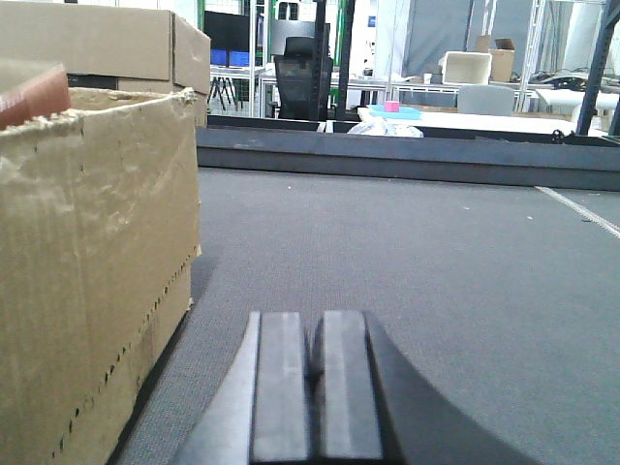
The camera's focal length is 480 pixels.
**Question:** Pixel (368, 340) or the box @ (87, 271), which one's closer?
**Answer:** Pixel (368, 340).

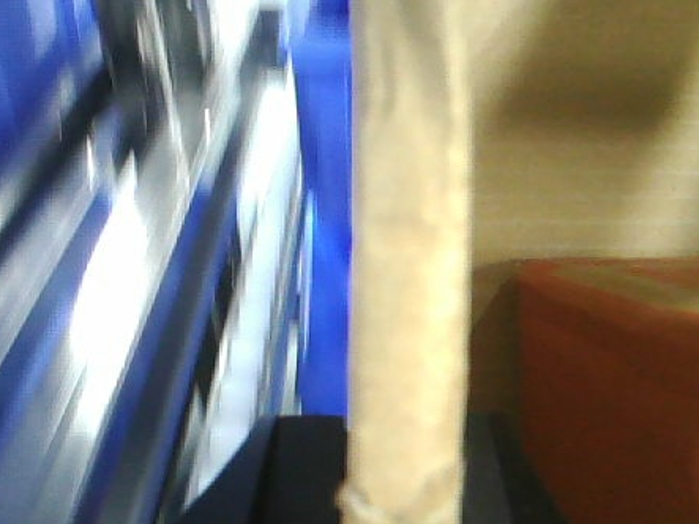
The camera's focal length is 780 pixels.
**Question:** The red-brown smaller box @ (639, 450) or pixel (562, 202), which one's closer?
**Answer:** The red-brown smaller box @ (639, 450).

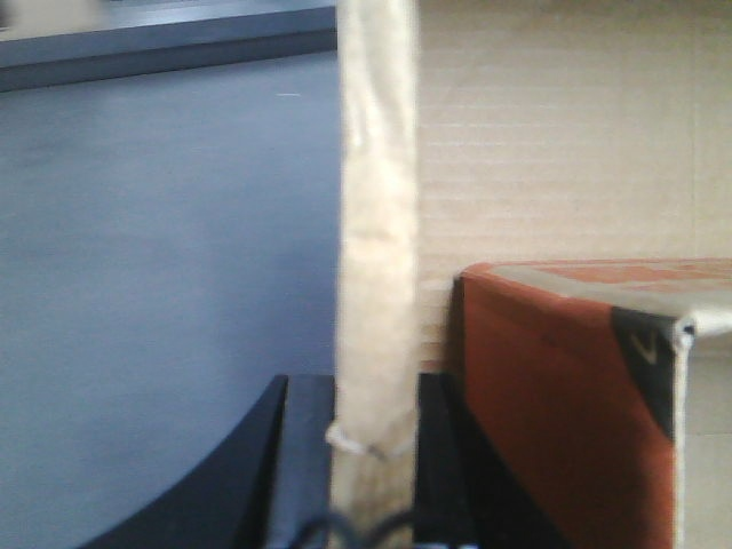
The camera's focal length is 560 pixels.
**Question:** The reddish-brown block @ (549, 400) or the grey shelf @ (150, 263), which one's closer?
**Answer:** The reddish-brown block.

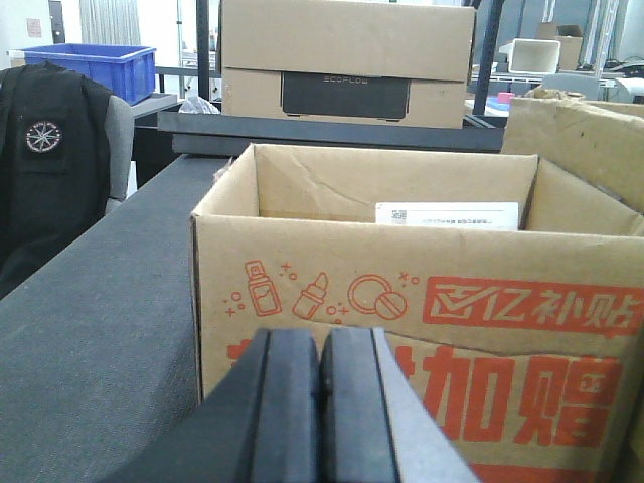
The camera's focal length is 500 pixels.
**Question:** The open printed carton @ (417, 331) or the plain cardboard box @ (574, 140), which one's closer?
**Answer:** The open printed carton.

